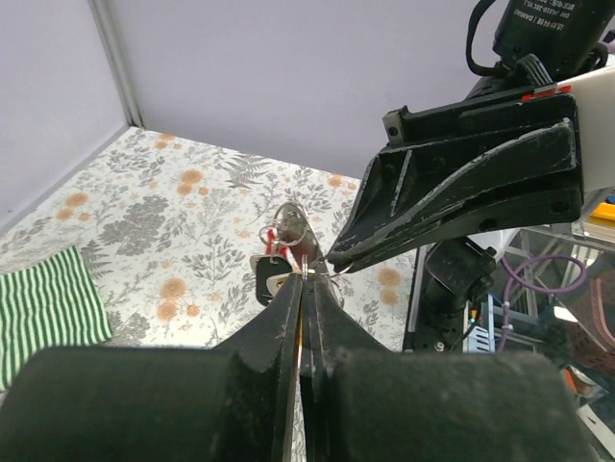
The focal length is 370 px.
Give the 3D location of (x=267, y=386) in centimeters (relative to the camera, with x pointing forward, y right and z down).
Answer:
(4.5, -0.5, 1.8)

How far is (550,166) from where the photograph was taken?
169 mm

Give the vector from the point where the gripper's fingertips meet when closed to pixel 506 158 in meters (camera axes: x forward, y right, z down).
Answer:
(0.023, 0.095, -0.054)

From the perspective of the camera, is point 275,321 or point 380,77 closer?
point 275,321

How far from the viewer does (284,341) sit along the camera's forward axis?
0.08 metres

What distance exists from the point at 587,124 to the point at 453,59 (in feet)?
1.81

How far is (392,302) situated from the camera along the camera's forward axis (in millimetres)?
605

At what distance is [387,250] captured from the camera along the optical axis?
0.19 metres

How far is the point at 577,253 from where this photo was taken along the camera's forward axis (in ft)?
2.34

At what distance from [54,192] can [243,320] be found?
485 millimetres

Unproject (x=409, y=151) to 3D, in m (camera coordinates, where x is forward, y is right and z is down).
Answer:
(0.210, 0.056, -0.047)

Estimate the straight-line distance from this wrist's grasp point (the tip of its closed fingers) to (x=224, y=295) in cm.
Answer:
47.2

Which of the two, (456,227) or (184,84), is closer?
(456,227)

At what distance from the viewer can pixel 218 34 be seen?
0.73m

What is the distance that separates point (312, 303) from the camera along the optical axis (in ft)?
0.36

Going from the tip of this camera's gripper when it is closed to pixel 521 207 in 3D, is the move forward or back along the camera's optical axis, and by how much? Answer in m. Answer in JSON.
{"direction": "forward", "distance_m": 0.032}

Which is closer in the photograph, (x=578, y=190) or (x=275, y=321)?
(x=275, y=321)

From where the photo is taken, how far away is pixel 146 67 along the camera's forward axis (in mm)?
831

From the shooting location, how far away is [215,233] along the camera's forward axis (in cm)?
68.3

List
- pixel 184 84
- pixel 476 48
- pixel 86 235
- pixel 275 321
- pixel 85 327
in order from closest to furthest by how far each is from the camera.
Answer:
pixel 275 321 → pixel 85 327 → pixel 476 48 → pixel 86 235 → pixel 184 84

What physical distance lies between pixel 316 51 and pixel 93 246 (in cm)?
53.8

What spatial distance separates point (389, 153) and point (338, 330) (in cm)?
15.4

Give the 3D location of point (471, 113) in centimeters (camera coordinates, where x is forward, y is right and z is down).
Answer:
(19.0, 8.2, -6.3)

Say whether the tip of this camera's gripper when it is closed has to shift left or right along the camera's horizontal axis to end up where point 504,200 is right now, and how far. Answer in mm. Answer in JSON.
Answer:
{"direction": "right", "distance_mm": 99}

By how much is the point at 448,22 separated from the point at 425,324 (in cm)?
49.1

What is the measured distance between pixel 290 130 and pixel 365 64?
223mm

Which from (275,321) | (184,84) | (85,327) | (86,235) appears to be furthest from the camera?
(184,84)
